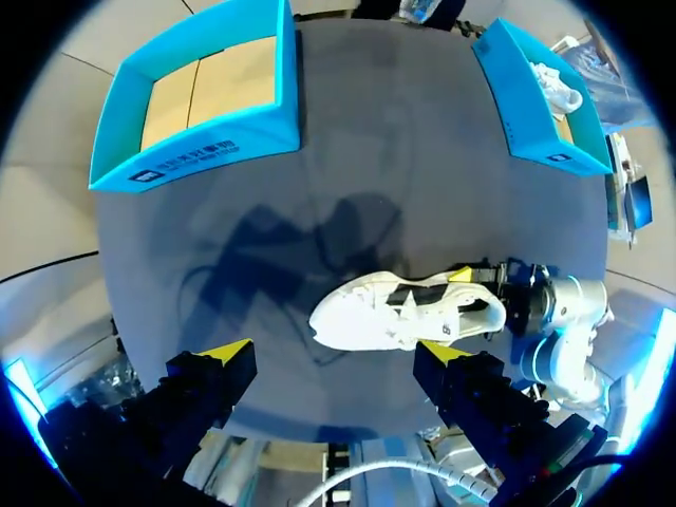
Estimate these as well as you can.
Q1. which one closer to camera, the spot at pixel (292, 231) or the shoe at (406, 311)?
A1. The shoe at (406, 311) is closer to the camera.

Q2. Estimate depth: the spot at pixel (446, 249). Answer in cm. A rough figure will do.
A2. I'd say 34 cm.

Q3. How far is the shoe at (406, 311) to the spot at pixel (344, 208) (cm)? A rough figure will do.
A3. approx 17 cm

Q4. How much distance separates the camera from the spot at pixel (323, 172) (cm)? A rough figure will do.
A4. 32 cm, roughly.

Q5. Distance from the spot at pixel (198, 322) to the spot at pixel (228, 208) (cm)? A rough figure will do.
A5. Around 23 cm.

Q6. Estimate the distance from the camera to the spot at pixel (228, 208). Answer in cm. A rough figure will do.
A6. Looks like 33 cm.

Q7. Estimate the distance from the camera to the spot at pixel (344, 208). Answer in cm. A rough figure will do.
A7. 33 cm, roughly.

